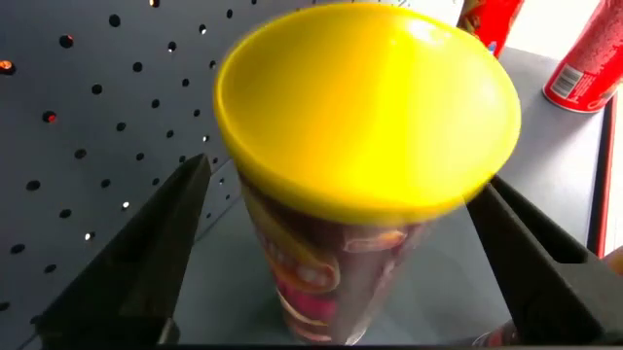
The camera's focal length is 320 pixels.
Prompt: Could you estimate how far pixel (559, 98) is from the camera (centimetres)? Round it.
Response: 38 cm

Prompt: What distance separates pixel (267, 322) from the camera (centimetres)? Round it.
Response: 25 cm

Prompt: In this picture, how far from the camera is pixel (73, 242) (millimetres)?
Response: 212 mm

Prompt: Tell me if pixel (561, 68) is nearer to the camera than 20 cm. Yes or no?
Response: no

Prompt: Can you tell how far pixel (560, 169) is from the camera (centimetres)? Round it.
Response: 32 cm

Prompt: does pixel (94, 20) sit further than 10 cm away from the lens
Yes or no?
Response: yes

